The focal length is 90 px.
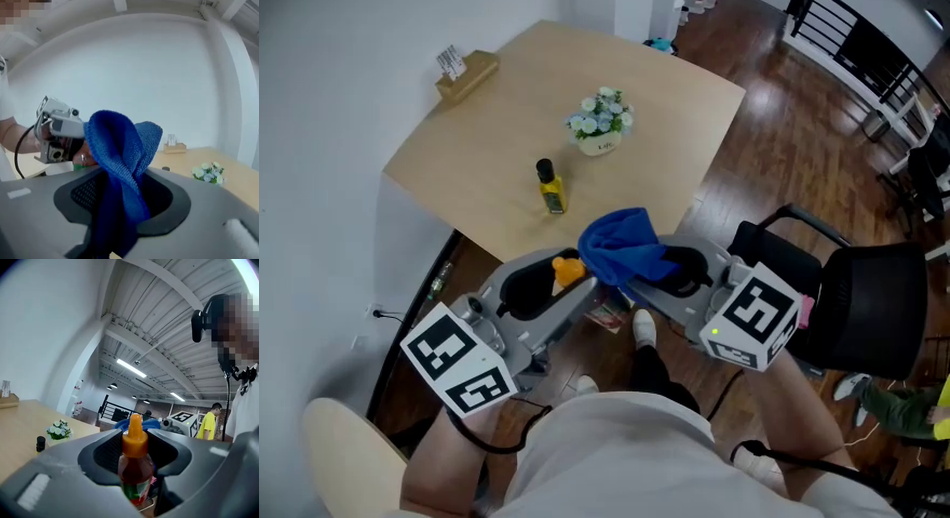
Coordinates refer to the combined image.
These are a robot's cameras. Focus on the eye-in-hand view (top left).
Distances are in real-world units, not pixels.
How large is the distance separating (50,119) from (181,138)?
113.5 centimetres

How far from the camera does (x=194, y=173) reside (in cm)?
37.2

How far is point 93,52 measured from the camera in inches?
35.41

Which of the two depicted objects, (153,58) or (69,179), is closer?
(69,179)

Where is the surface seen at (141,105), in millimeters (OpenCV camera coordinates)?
(134, -255, 966)

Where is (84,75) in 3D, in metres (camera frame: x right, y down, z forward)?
(-0.560, -0.665, 0.950)

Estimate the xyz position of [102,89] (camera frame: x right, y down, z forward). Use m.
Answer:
(-0.299, -0.461, 0.963)

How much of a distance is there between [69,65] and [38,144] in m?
1.340

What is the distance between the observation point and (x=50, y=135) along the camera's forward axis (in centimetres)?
14.6

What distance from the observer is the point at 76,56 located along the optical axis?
0.915 m

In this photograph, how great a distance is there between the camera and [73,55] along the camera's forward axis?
91.3 cm

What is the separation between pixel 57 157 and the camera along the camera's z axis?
0.514ft

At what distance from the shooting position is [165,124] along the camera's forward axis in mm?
983

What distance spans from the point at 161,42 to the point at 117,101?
950 mm

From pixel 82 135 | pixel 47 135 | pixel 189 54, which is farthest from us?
pixel 189 54

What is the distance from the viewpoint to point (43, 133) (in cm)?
13.5

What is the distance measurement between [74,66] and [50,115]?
127.1 centimetres

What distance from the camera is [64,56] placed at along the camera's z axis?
3.009 feet

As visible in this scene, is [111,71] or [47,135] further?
[111,71]

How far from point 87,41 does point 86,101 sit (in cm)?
88.7

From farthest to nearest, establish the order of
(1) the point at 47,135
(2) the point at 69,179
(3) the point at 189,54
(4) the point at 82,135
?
(3) the point at 189,54
(1) the point at 47,135
(4) the point at 82,135
(2) the point at 69,179

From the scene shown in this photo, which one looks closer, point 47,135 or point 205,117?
point 47,135

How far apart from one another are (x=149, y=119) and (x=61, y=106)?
89.5cm
